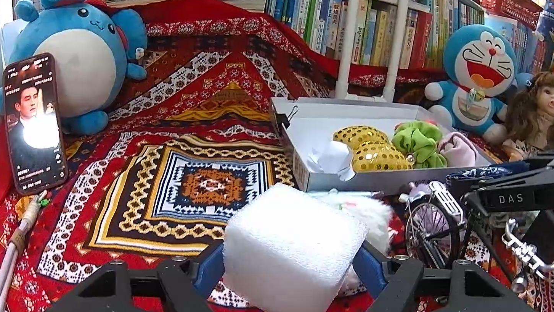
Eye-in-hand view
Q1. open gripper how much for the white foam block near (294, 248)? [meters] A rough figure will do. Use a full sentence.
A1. The physical width of the white foam block near (294, 248) comes out to 0.06 meters.

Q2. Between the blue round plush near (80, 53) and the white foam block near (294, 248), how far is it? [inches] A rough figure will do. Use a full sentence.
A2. The direct distance between the white foam block near (294, 248) and the blue round plush near (80, 53) works out to 15 inches.

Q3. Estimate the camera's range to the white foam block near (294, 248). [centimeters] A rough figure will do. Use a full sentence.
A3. The estimated depth of the white foam block near (294, 248) from the camera is 12 centimeters.

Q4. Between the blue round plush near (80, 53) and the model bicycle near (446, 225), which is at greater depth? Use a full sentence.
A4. Between the blue round plush near (80, 53) and the model bicycle near (446, 225), the more distant from the lens is the blue round plush.

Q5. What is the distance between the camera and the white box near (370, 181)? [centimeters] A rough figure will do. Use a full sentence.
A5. The distance from the camera to the white box near (370, 181) is 28 centimeters.

